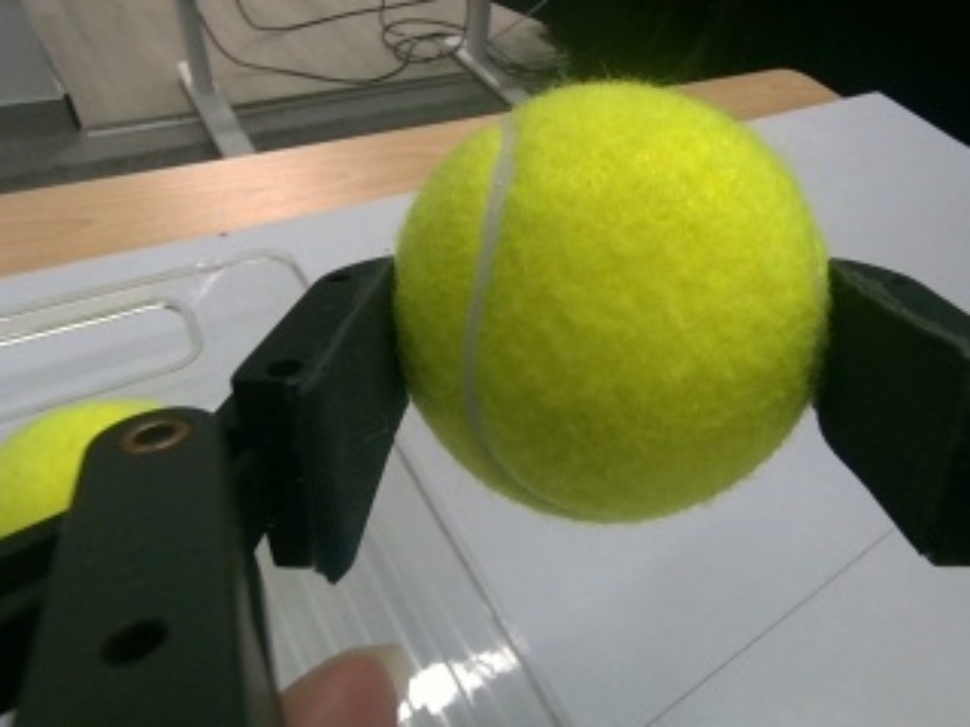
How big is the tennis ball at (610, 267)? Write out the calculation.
Physical size: about 6.4 cm
Endpoints: (610, 83), (610, 519)
Apparent size = 519 - 83 = 436 px
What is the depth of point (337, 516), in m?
0.081
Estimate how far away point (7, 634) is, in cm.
6.4
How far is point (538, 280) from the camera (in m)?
0.085
